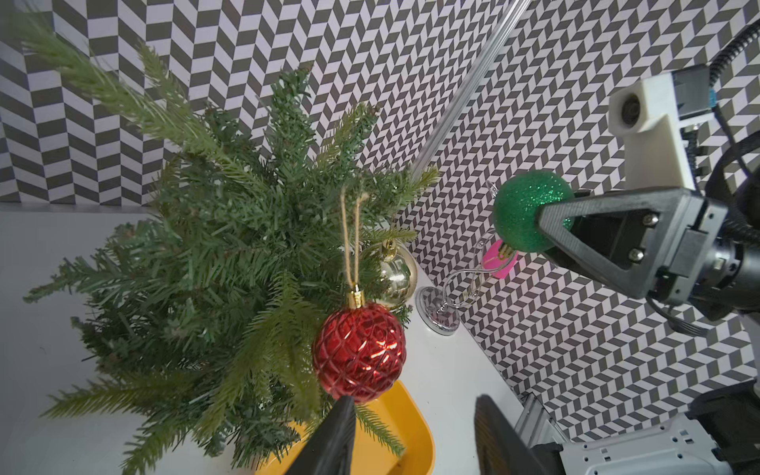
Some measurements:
Measured side to side, is the red ornament at x=360, y=345 larger than 30 millimetres?
Yes.
